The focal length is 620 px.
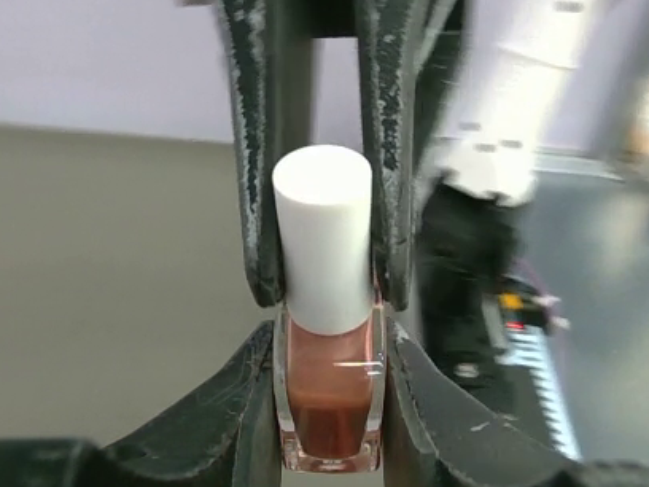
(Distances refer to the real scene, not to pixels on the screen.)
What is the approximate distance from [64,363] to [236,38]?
0.48 m

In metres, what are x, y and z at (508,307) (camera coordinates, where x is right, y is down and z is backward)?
(0.182, 0.064, -0.613)

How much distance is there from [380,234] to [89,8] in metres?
0.73

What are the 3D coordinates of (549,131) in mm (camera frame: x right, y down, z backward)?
(298, -148, -823)

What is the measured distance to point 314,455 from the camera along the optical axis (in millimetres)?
119

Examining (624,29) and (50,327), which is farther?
(624,29)

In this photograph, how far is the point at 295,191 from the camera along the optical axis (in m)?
0.10

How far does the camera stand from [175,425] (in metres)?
0.09

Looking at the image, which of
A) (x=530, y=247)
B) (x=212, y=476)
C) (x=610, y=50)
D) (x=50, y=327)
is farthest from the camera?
(x=610, y=50)

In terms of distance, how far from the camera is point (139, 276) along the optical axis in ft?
1.98

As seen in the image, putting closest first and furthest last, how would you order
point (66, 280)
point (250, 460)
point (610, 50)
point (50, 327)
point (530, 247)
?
point (250, 460)
point (50, 327)
point (66, 280)
point (530, 247)
point (610, 50)

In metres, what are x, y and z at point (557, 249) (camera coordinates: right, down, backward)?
(0.260, 0.006, -0.690)

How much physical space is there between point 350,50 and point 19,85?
16.51 inches

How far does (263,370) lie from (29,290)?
53.5cm

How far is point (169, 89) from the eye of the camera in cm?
78.4

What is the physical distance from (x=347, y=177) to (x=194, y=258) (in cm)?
55.1

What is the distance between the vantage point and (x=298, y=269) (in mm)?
103

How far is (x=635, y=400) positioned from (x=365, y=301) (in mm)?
523

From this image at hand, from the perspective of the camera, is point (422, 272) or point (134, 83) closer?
point (422, 272)

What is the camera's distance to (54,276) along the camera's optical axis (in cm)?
59.2

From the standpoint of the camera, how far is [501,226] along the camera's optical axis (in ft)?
1.65

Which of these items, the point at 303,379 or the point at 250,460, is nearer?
the point at 250,460

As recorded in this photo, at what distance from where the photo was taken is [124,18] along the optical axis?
2.386 ft
